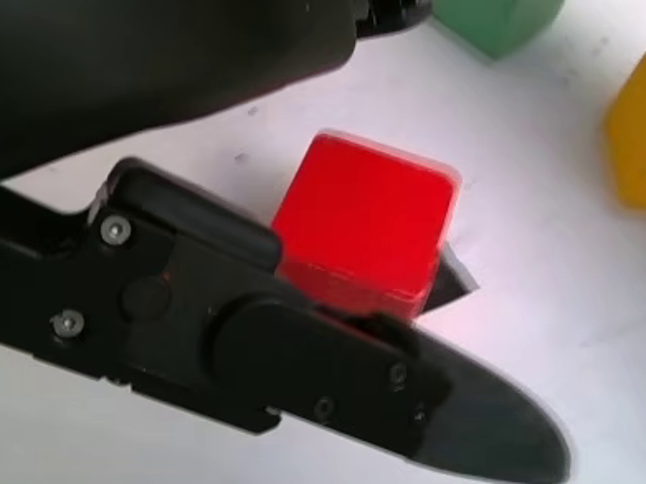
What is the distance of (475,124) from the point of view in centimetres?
23.1

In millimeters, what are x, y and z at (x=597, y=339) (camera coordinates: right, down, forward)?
(83, 29, 200)

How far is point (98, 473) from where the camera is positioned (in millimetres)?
185

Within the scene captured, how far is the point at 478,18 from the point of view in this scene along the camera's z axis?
235mm

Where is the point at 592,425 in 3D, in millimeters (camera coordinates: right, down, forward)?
(76, 52, 189)

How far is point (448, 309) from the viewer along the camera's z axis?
0.201 metres

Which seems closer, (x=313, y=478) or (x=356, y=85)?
(x=313, y=478)

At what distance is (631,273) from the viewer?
21.0 cm

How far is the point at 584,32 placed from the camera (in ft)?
0.824

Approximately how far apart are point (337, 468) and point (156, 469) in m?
0.052

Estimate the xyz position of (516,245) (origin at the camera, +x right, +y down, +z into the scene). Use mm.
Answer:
(63, 1, 213)

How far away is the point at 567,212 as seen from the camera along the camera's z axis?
218 mm

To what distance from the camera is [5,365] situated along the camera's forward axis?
0.630 feet

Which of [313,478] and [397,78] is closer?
[313,478]

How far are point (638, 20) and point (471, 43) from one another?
71 mm

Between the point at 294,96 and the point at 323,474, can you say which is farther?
the point at 294,96

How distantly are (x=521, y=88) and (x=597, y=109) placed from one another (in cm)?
2.8

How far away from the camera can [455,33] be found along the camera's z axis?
0.806ft

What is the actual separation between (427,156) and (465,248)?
36 millimetres

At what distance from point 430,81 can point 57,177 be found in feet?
0.442

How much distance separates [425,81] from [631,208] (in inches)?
3.27
